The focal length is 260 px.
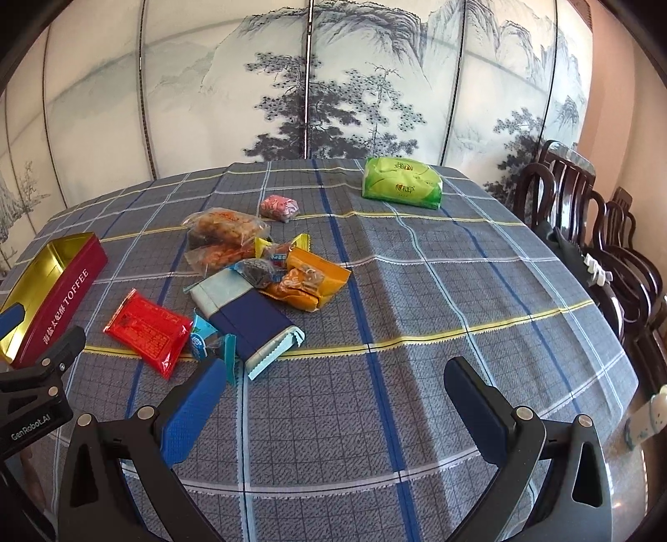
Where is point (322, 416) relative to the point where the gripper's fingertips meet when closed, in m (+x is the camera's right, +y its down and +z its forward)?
(-0.010, 0.060, 0.039)

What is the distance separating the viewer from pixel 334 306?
0.246 m

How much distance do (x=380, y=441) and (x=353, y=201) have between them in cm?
34.3

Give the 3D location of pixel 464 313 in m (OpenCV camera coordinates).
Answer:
(0.136, 0.033, 0.244)

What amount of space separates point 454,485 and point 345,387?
0.384 feet

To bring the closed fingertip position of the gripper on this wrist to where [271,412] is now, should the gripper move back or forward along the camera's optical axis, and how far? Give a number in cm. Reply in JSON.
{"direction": "forward", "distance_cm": 3.7}

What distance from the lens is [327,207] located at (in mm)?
389

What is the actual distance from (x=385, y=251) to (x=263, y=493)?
0.915 ft

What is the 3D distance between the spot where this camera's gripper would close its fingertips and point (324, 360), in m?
0.078

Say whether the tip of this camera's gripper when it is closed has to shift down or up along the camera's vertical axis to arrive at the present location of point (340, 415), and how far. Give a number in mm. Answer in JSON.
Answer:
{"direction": "down", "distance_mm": 60}

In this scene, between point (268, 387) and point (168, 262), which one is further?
point (168, 262)

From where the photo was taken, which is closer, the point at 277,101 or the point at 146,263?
the point at 146,263

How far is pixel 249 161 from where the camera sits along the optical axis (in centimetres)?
67.5

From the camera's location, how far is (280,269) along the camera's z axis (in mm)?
251

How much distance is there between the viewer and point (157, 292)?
0.240 m

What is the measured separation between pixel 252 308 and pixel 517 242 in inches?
17.06

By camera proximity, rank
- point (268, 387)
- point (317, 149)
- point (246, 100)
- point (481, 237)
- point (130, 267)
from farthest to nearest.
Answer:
point (317, 149)
point (246, 100)
point (481, 237)
point (130, 267)
point (268, 387)

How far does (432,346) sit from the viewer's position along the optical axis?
0.702 feet

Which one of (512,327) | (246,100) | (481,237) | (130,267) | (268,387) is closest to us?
(268,387)

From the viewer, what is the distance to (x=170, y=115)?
51.1cm

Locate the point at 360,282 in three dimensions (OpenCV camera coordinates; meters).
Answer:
(0.027, 0.000, 0.268)

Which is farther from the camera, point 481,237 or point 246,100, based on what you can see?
point 246,100

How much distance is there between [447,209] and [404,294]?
253 mm

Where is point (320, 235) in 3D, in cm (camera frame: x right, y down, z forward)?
(-1.8, -6.2, 33.2)

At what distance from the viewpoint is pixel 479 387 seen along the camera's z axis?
0.075 meters

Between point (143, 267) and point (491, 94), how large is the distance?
111.5 cm

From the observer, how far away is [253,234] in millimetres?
270
